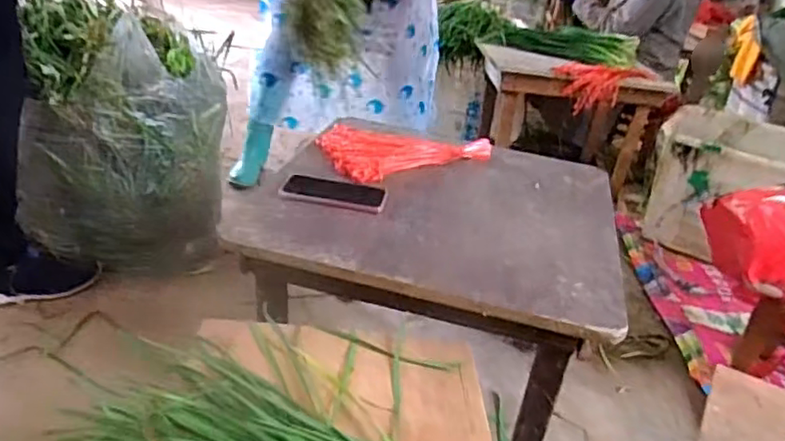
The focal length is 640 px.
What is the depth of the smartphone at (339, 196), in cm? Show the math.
Edge pixels: (283, 183), (385, 201)
Physical span parallel to the image plane ≈ 16.9 cm
Span in pixels = √((385 − 283)² + (201 − 183)²) = 104 px
Distance from the camera = focal length × physical span ÷ span in pixels = 640 × 16.9 ÷ 104 = 104.0 cm
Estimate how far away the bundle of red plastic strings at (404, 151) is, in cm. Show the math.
Edge pixels: (316, 139), (490, 156)
Physical span parallel to the image plane ≈ 33.1 cm
Span in pixels = √((490 − 316)² + (156 − 139)²) = 175 px
Distance from the camera = focal length × physical span ÷ span in pixels = 640 × 33.1 ÷ 175 = 121.1 cm
